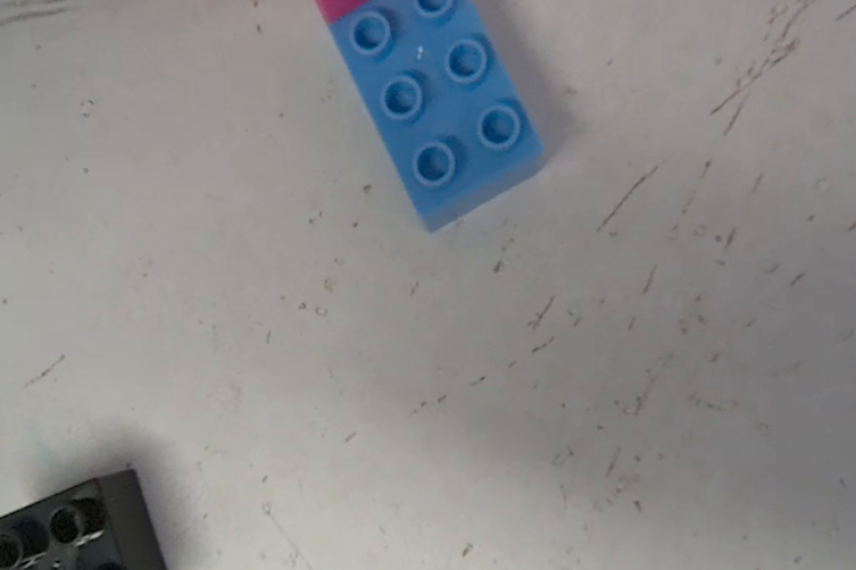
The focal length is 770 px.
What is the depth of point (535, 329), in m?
0.192
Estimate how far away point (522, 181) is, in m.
0.195
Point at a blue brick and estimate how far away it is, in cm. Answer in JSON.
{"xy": [439, 95], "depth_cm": 17.8}
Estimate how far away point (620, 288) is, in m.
0.190
